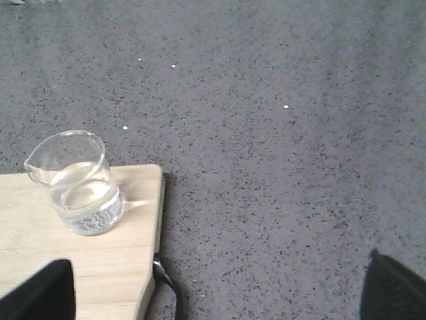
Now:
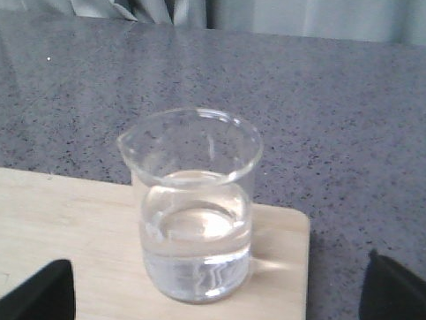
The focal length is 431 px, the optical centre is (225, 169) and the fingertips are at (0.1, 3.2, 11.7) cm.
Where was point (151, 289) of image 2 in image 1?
[70, 233]
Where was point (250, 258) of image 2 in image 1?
[125, 202]
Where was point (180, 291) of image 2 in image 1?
[86, 231]
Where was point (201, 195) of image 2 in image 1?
[83, 178]
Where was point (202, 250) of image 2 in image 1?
[92, 207]
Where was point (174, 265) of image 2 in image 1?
[78, 220]
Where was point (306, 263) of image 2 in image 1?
[157, 197]
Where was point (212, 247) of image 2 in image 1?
[97, 205]
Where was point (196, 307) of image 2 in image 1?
[96, 237]
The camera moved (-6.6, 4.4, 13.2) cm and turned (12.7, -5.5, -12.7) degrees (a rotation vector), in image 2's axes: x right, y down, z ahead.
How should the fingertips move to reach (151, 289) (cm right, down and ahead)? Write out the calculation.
Match in image 1: (70, 233)
Lens distortion: small
Corrected for the turn = (70, 233) rotated by (-12.7, 5.5, 12.7) degrees = (88, 298)
Shift in x = 88 - 151 = -63 px
Pixels from centre = 88 - 225 = -137 px
Depth = (focal length × move right - pixels from centre × move ahead) / shift = (431 × (-6.6) - (-137) × 13.2) / (-63) = (-2844.6 - (-1808.4)) / (-63) = -1036.2 / (-63) = 16.4 cm
Right of the camera = (x - centre x) × depth / focal length = (151 - 225) × 16.4 / 431 = -2.8 cm
Down from the camera = (y - centre y) × depth / focal length = (289 - 169) × 16.4 / 431 = 4.6 cm
Offset = (right, down, depth) - fingertips = (-2.8, 4.6, 16.4) - (0.1, 3.2, 11.7) = (-2.9, 1.4, 4.7) cm
If I closed now, would that point be between the fingertips? no
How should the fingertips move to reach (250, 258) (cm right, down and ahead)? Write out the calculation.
Match in image 1: (125, 202)
Lens distortion: small
Corrected for the turn = (125, 202) rotated by (-12.7, 5.5, 12.7) degrees = (149, 280)
Shift in x = 149 - 250 = -101 px
Pixels from centre = 149 - 225 = -76 px
Depth = (focal length × move right - pixels from centre × move ahead) / shift = (431 × (-6.6) - (-76) × 13.2) / (-101) = (-2844.6 - (-1003.2)) / (-101) = -1841.4 / (-101) = 18.2 cm
Right of the camera = (x - centre x) × depth / focal length = (250 - 225) × 18.2 / 431 = 1.1 cm
Down from the camera = (y - centre y) × depth / focal length = (258 - 169) × 18.2 / 431 = 3.8 cm
Offset = (right, down, depth) - fingertips = (1.1, 3.8, 18.2) - (0.1, 3.2, 11.7) = (1.0, 0.6, 6.5) cm
If I closed now, would that point be between the fingertips? no
